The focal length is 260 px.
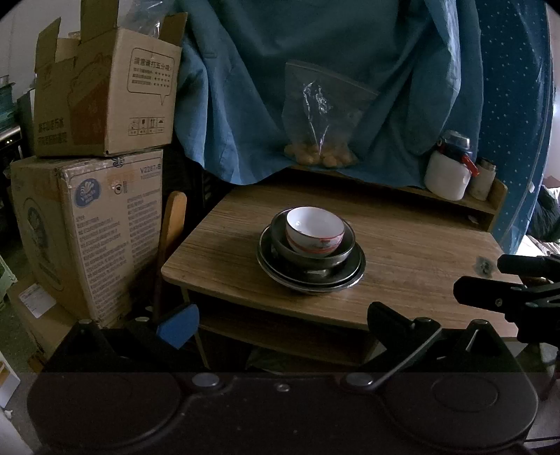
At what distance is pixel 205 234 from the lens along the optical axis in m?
0.447

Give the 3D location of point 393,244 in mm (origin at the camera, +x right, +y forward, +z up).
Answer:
(206, 470, -10)

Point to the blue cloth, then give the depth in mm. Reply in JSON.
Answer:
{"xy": [245, 105], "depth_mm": 487}

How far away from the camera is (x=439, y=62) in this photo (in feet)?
1.196

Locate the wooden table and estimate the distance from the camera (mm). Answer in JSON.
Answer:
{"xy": [413, 242], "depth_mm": 484}

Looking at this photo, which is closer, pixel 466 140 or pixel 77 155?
pixel 77 155

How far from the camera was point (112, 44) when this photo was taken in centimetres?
22.3

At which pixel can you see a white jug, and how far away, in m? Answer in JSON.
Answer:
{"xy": [448, 172], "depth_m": 0.486}

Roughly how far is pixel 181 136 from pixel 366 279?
0.407 metres

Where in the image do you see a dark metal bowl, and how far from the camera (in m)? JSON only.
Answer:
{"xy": [347, 247], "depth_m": 0.367}

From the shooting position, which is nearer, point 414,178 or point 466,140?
point 466,140

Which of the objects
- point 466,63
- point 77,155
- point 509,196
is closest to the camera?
point 77,155

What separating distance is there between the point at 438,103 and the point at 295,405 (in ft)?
1.927

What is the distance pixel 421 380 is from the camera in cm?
5.3

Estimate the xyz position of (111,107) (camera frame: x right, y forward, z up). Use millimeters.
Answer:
(-239, 268, 181)

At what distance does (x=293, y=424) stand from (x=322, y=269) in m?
0.313

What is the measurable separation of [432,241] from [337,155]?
0.280m

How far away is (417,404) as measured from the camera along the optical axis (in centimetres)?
4.6

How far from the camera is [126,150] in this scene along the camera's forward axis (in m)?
0.328

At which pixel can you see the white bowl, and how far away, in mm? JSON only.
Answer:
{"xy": [314, 233], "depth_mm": 351}

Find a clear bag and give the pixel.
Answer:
(326, 116)

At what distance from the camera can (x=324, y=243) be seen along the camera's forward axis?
0.346 meters

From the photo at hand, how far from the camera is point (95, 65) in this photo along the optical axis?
0.777 feet
